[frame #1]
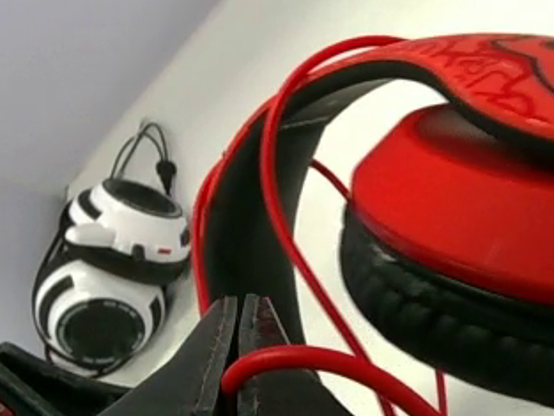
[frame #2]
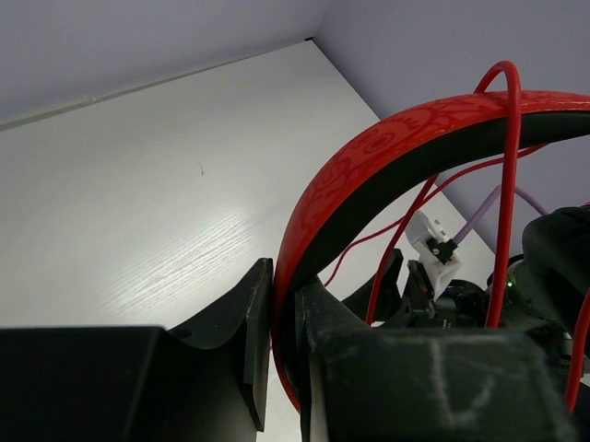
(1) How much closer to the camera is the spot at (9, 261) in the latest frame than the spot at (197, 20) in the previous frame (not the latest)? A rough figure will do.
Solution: 0.23 m.
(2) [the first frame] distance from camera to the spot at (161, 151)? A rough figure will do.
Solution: 0.65 m.
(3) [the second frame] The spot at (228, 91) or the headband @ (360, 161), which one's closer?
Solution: The headband @ (360, 161).
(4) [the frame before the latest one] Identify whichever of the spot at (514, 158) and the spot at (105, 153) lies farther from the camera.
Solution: The spot at (105, 153).
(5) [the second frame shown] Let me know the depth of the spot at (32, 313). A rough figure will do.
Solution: 0.44 m.
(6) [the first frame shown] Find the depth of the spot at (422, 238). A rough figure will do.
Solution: 0.12 m.
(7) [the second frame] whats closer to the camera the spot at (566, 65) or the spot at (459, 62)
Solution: The spot at (566, 65).
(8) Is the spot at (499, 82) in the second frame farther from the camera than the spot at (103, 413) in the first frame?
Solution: Yes.
